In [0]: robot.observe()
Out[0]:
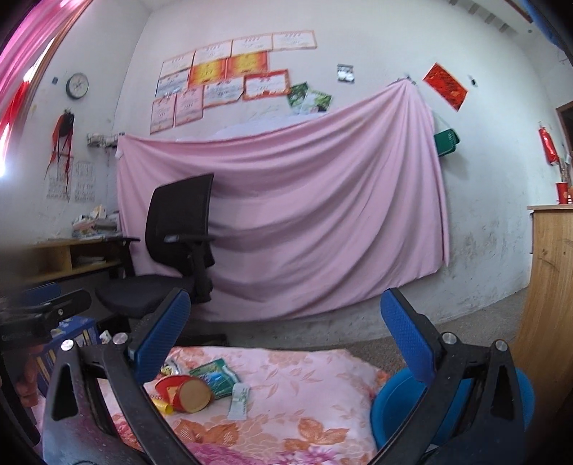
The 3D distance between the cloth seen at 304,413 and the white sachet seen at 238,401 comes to 88 millimeters.
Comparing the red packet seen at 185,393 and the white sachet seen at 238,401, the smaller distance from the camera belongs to the red packet.
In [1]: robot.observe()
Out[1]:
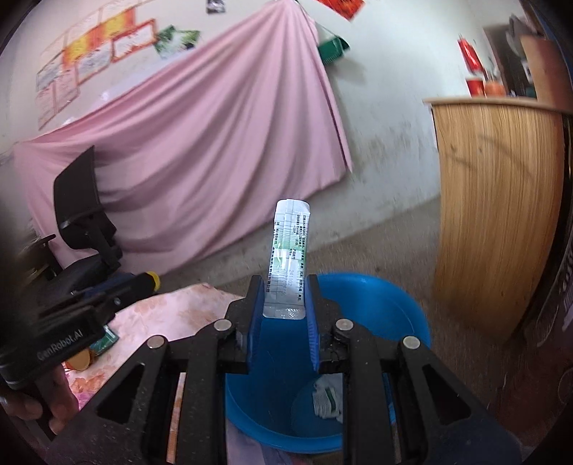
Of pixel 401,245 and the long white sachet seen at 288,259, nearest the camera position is the long white sachet seen at 288,259.
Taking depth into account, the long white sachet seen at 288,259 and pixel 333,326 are 58 millimeters apart.
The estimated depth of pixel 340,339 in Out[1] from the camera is 73 millimeters.
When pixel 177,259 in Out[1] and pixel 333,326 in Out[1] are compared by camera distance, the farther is pixel 177,259 in Out[1].
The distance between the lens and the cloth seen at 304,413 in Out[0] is 194 millimeters.
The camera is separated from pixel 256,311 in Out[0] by 1046 millimeters.
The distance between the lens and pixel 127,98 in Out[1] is 686 millimeters.
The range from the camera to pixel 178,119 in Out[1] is 826 millimeters.
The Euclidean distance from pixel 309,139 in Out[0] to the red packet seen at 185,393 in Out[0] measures 1067 millimeters.
